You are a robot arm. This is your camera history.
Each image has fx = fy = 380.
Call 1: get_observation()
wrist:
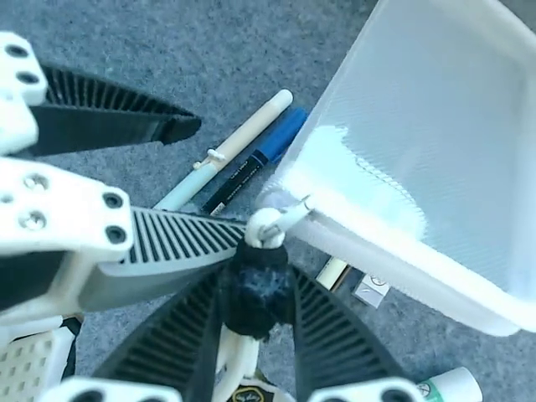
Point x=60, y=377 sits two hundred twenty-three millimetres from the camera.
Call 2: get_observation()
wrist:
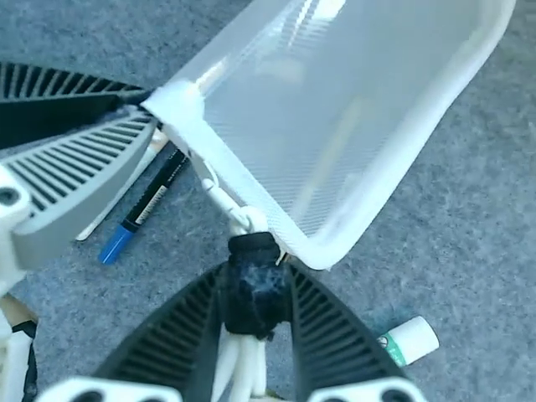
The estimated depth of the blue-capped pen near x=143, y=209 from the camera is two hundred thirty-one millimetres.
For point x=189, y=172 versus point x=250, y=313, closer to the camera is point x=250, y=313.
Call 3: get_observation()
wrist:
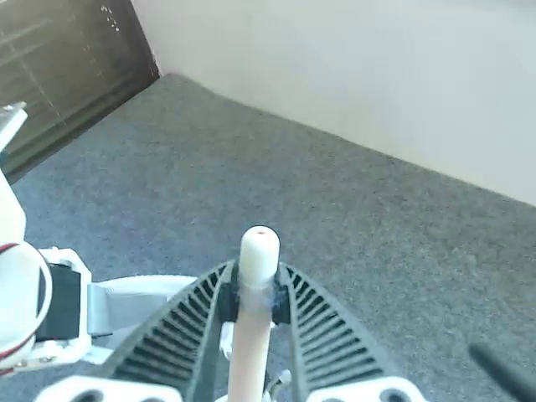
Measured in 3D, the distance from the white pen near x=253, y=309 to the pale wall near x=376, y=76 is three hundred eighty-eight millimetres.
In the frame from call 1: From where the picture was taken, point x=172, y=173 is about two hundred fifty-five millimetres away.
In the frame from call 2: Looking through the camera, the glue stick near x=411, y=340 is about two hundred fourteen millimetres away.
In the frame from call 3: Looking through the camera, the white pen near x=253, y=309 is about one hundred twenty-six millimetres away.
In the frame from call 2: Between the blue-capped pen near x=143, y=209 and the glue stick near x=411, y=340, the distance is one hundred seventy-five millimetres.
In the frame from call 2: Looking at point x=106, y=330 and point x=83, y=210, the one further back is point x=106, y=330.
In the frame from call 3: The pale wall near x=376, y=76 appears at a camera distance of four hundred forty-five millimetres.
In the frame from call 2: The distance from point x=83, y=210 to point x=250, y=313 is fifty-six millimetres.
